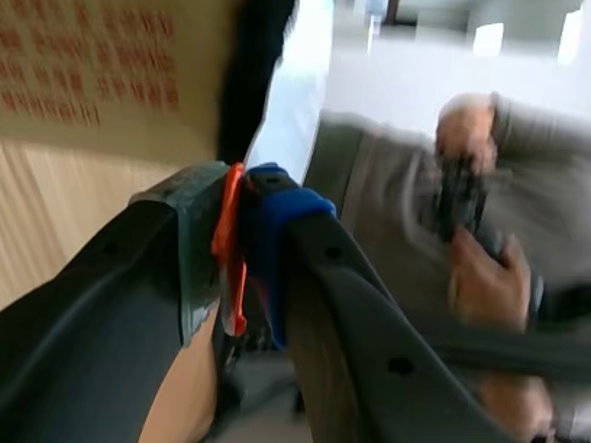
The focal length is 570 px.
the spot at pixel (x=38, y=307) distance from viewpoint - 7 centimetres
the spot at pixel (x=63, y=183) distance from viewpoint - 27 centimetres
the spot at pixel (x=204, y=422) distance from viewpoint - 77 centimetres
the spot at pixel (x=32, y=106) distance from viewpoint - 14 centimetres
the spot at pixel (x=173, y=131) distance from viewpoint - 14 centimetres
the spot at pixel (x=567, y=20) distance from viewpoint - 224 centimetres
